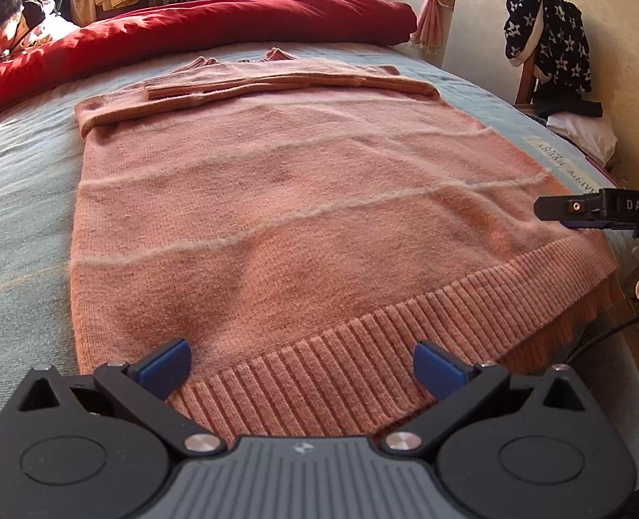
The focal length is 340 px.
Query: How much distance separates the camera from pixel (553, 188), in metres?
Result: 0.315
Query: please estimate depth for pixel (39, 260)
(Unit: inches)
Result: 6.6
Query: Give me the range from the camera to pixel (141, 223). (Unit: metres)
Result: 0.198
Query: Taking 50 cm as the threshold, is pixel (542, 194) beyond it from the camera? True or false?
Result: False
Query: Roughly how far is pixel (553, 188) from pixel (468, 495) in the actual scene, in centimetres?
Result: 38.1
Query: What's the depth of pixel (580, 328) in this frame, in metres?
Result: 0.206
